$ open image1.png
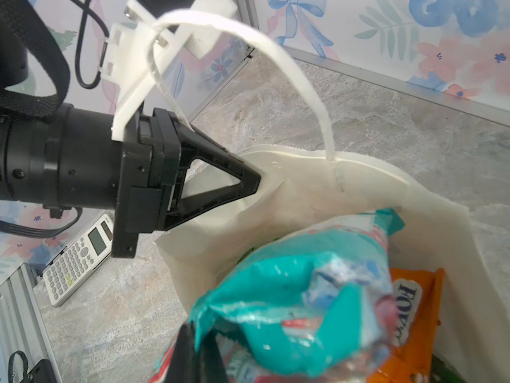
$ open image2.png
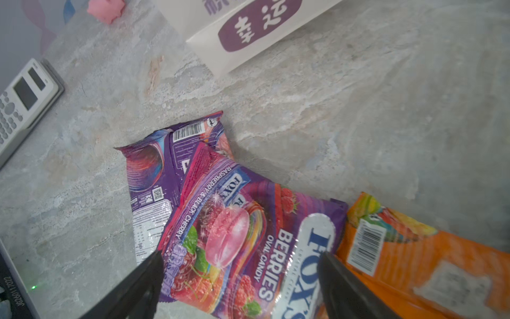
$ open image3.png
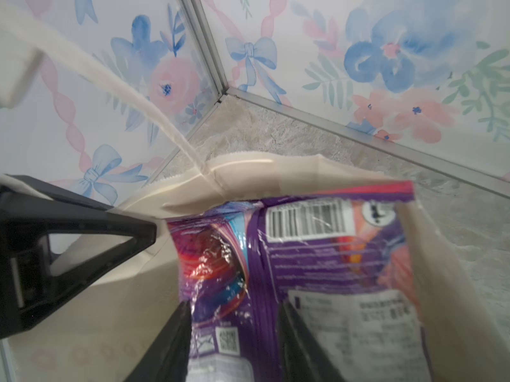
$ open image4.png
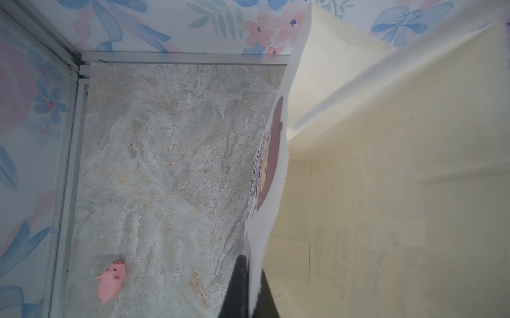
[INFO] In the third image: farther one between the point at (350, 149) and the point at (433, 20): the point at (350, 149)
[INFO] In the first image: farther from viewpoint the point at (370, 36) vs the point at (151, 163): the point at (370, 36)
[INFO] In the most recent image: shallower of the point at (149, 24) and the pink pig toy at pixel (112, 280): the pink pig toy at pixel (112, 280)
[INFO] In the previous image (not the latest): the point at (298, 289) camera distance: 9.9 cm
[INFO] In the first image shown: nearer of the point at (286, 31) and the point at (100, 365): the point at (100, 365)
